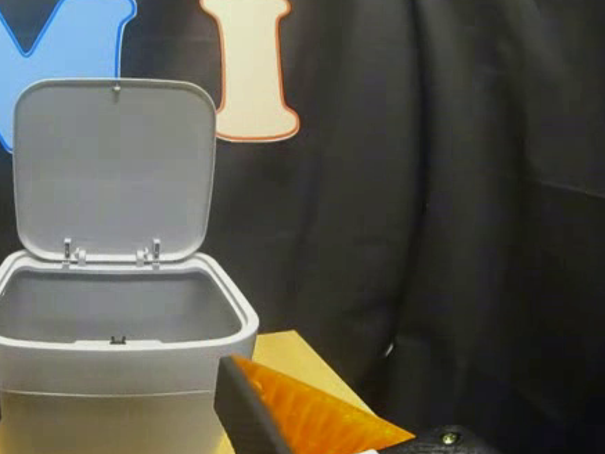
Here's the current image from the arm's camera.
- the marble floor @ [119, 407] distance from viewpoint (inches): Marble floor not found.
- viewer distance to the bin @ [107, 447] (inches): 10.1
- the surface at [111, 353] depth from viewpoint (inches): 9.0
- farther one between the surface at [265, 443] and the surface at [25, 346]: surface at [25, 346]
